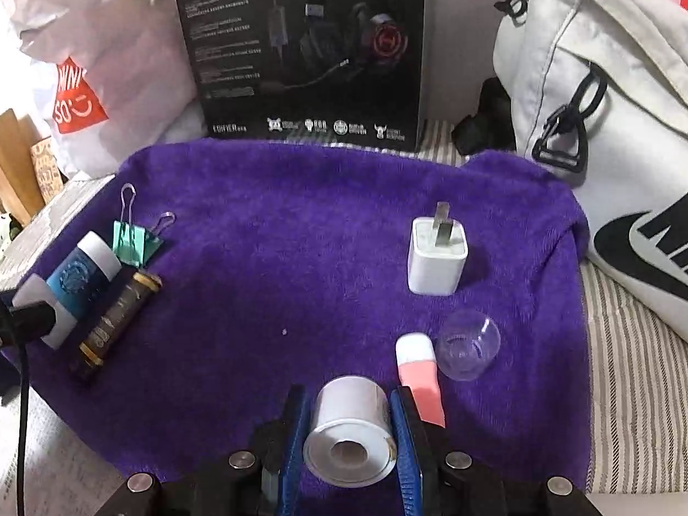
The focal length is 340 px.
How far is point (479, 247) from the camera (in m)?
0.186
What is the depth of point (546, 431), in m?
0.111
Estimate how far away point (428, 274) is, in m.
0.160
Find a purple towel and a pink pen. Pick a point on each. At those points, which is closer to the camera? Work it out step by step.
Purple towel: pixel (283, 266), depth ≈ 18.7 cm
Pink pen: pixel (418, 373), depth ≈ 13.4 cm
Comparison: 13.4 < 18.7
Closer: pink pen
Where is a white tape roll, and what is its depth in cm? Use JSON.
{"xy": [350, 448], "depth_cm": 10.5}
